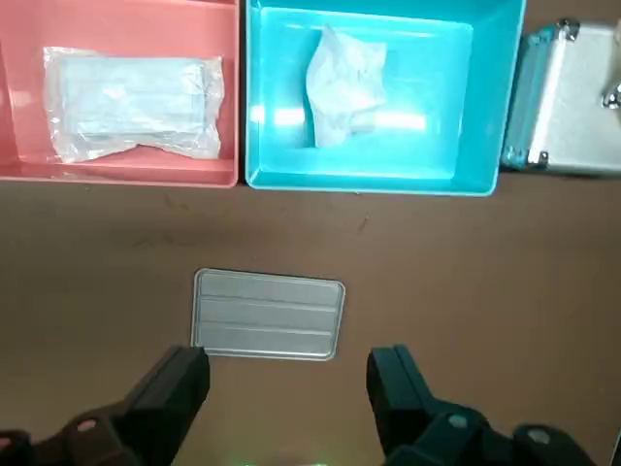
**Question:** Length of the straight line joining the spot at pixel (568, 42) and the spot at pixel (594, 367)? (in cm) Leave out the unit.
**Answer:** 60.4

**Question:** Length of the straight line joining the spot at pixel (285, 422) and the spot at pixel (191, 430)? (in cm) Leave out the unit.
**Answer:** 16.5

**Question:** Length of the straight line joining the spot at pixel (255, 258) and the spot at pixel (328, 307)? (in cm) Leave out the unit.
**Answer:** 14.4

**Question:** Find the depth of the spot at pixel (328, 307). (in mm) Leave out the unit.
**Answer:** 615

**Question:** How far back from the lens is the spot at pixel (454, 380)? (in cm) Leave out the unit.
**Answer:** 67.6

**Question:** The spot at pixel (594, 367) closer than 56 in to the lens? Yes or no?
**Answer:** Yes.

